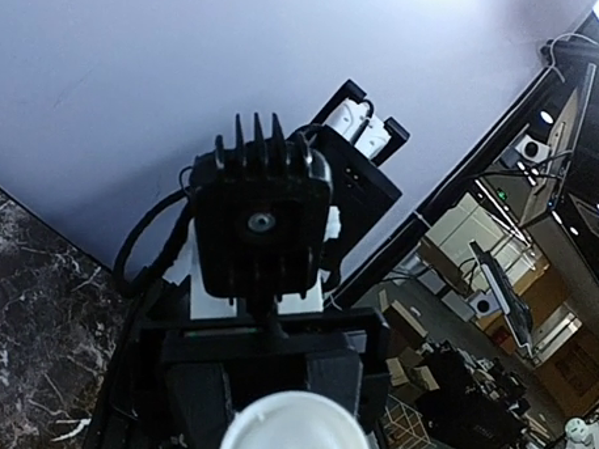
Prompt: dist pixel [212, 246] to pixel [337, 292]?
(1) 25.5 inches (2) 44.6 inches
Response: 1

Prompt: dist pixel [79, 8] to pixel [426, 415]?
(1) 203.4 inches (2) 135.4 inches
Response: 2

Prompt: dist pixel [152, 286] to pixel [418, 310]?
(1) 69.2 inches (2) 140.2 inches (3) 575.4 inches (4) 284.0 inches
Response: 2

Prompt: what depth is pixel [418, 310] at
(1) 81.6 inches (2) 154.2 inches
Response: 2

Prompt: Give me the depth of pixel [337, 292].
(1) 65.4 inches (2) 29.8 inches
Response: 2

